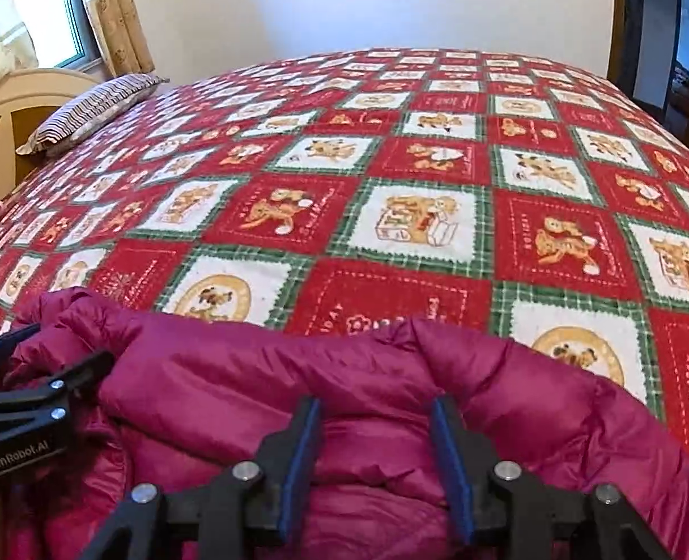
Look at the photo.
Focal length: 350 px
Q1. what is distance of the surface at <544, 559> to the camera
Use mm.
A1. That's 39 millimeters.

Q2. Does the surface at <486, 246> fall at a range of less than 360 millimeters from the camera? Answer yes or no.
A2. yes

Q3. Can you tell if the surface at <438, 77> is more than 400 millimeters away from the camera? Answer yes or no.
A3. yes

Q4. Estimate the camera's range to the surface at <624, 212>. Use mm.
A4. Roughly 198 millimeters.

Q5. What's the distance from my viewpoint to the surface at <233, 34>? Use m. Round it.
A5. Roughly 1.59 meters from the viewpoint.

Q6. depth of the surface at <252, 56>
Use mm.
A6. Estimated at 1684 millimeters.

